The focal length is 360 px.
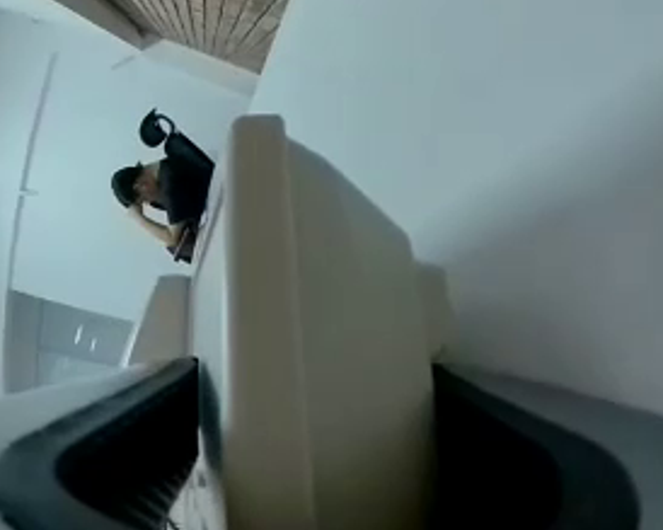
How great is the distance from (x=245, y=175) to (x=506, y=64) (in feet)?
0.327

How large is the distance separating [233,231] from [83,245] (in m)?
3.011

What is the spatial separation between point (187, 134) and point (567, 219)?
2.682m

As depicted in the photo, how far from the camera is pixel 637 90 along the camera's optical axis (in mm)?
67

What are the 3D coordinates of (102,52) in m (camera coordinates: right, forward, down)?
(-1.626, 1.974, -1.429)

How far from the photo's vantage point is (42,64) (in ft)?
6.133

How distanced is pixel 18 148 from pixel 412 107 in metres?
3.072

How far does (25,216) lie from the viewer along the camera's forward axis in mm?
2224

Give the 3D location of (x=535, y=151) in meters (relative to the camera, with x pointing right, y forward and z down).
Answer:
(0.059, 0.094, -0.030)

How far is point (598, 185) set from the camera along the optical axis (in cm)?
7.6

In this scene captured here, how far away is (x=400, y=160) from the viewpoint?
157 mm

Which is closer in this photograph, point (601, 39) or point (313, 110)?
point (601, 39)

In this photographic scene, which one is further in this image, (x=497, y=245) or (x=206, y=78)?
(x=206, y=78)

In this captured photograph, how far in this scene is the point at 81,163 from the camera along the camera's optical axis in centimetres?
222.0

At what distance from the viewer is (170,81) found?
7.184ft

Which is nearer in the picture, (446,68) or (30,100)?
(446,68)

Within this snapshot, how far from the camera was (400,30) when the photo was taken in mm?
178

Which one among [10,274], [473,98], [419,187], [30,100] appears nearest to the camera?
[473,98]

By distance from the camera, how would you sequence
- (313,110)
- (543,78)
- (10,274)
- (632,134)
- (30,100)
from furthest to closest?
1. (10,274)
2. (30,100)
3. (313,110)
4. (543,78)
5. (632,134)

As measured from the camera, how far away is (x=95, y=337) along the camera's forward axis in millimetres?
2818

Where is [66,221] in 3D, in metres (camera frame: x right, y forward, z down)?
(-1.977, 2.338, -0.240)

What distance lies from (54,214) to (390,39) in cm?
297.8

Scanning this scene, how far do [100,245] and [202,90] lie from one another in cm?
140.7
